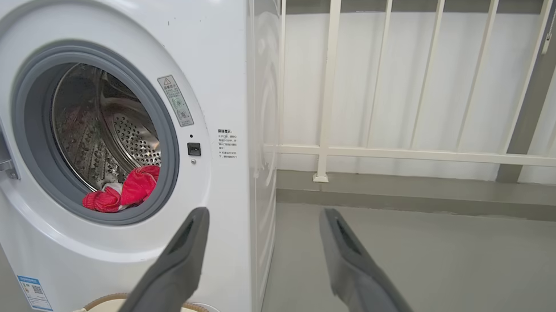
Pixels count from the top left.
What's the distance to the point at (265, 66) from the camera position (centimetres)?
54
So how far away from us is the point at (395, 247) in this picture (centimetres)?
99
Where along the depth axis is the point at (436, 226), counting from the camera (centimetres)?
114
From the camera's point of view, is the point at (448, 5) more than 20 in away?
yes
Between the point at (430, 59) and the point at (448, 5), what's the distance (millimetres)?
206
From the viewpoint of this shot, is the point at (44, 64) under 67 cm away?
yes
